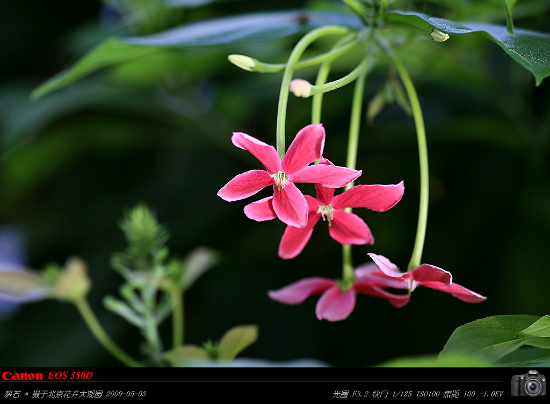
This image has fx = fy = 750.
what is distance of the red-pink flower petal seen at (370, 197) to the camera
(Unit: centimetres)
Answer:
17.1
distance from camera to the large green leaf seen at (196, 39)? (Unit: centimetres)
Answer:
20.6
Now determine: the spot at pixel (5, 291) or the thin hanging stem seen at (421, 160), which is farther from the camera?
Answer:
spot at pixel (5, 291)
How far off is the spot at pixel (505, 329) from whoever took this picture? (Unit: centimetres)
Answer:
16.2
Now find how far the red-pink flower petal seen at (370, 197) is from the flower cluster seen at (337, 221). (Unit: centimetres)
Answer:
1.2
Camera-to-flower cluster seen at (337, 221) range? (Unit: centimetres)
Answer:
17.9
